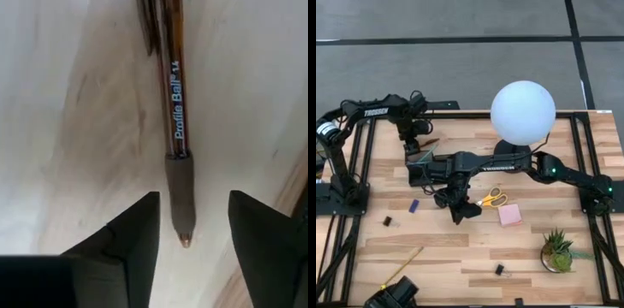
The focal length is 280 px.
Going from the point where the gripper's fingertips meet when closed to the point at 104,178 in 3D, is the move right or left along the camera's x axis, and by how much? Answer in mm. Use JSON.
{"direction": "left", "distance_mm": 35}

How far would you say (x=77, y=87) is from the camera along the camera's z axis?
9.4cm

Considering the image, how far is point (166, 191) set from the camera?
11.1 centimetres

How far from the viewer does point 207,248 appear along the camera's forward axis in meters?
0.12

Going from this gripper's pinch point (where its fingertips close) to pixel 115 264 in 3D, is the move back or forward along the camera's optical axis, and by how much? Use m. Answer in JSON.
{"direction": "back", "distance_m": 0.054}

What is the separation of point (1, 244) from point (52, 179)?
3.5cm

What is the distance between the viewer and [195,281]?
128 millimetres

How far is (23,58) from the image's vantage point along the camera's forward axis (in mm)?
90

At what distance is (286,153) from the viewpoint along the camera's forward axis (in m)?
0.11

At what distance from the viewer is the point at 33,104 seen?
0.10 m

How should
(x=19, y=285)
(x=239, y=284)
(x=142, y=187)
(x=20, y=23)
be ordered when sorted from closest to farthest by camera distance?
(x=19, y=285), (x=20, y=23), (x=142, y=187), (x=239, y=284)

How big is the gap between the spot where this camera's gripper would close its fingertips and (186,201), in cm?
0.4

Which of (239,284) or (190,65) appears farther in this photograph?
(239,284)

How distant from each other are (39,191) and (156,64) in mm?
63

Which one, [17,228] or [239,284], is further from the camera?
[239,284]

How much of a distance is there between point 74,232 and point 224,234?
0.06m

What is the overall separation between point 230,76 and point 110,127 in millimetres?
46

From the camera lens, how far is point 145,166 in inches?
4.17

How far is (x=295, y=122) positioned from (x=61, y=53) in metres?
0.09

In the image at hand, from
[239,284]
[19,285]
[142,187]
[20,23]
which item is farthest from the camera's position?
[239,284]

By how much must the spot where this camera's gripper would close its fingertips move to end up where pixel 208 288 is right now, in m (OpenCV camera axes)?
(0.009, 0.044, 0.022)

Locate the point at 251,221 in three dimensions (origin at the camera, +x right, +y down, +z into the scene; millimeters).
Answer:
(29, 20, 81)

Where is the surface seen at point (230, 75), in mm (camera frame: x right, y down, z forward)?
(27, -28, 98)

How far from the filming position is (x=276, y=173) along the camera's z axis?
112 mm

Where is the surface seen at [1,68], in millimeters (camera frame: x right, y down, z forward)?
(-48, -27, 90)

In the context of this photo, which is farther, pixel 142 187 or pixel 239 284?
pixel 239 284

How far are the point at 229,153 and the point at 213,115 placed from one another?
1.7 centimetres
